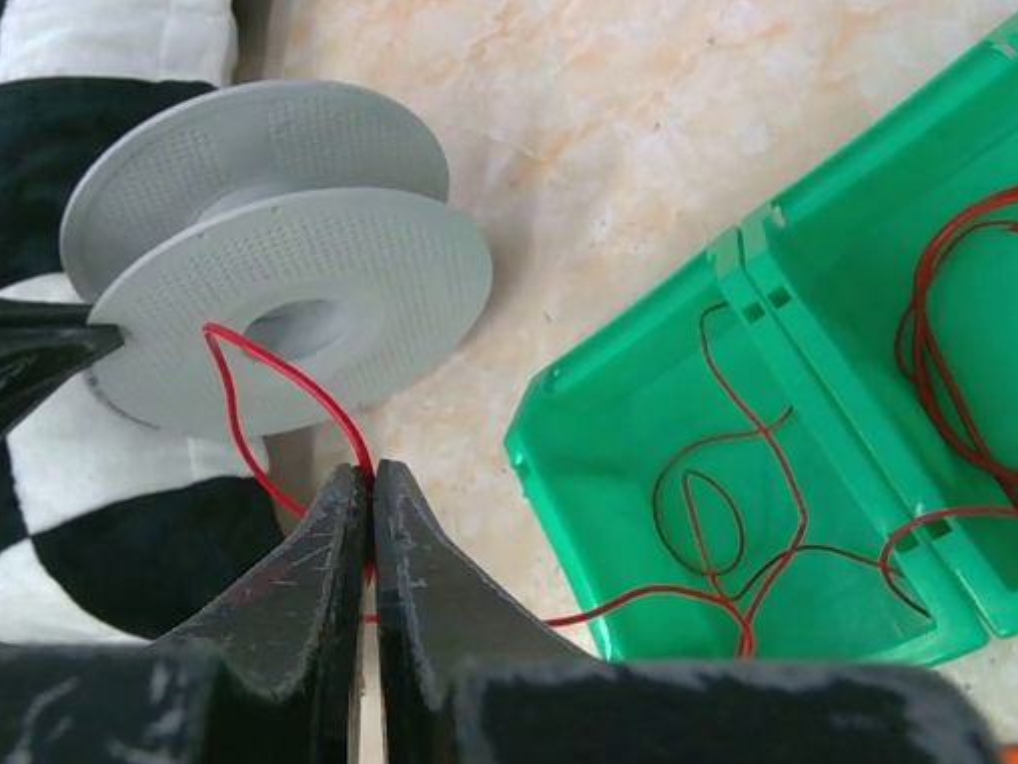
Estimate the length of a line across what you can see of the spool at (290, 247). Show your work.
Actual size ~ 17.6 cm
Endpoints: (82, 295), (454, 211)
Size in the image = sqrt((454 - 82)**2 + (295 - 211)**2) = 381 px
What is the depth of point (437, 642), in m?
0.073
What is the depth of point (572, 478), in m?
0.375
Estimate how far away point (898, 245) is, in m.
0.349
